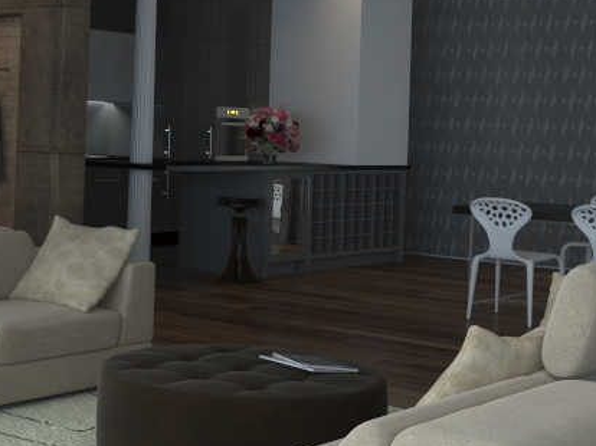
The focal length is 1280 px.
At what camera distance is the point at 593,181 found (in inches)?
491

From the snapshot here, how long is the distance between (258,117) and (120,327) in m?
5.43

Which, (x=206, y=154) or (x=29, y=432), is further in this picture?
(x=206, y=154)

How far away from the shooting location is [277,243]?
35.7 ft

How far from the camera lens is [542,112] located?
12711 mm

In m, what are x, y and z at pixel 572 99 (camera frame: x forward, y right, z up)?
(12.54, 2.59, 1.19)

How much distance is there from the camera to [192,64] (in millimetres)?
13266

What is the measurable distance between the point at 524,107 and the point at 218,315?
5407mm

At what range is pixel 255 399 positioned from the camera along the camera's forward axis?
14.0 feet

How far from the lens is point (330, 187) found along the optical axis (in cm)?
1155

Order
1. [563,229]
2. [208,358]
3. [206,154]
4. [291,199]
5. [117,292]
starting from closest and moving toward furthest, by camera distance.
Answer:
[208,358] → [117,292] → [291,199] → [563,229] → [206,154]

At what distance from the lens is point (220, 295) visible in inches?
373

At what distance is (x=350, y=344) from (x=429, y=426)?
519 cm

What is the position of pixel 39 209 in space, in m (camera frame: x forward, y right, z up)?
(8.65, -1.77, 0.09)

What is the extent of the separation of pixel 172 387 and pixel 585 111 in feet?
29.1

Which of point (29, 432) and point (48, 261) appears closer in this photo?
point (29, 432)

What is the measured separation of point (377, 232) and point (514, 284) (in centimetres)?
157

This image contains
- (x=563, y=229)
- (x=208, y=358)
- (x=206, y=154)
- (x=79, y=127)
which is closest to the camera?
(x=208, y=358)

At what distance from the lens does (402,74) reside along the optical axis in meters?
12.3

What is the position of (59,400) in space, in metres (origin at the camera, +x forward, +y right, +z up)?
(5.57, -1.04, -0.78)

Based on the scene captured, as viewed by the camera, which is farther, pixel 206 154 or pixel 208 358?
pixel 206 154

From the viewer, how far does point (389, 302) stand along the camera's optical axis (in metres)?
9.57

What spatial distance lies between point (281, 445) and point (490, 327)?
4527mm
